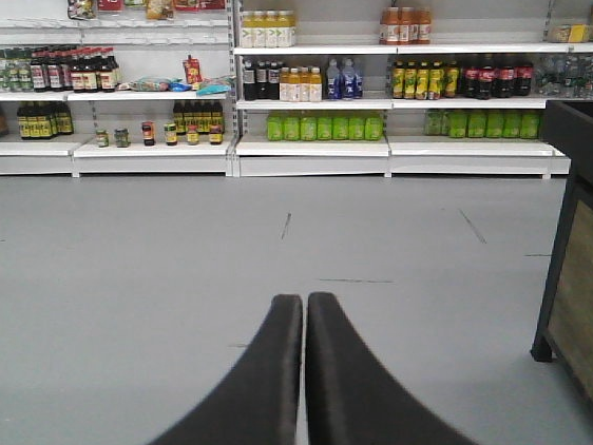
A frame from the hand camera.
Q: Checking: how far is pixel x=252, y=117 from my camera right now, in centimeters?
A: 327.8 centimeters
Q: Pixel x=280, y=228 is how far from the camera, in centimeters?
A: 239.5 centimeters
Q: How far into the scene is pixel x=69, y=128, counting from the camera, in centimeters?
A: 332.8 centimeters
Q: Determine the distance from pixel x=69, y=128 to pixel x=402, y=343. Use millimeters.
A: 2643 millimeters
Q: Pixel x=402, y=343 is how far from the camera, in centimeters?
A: 161.6 centimeters
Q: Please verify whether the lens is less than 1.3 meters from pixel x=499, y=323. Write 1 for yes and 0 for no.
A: 0
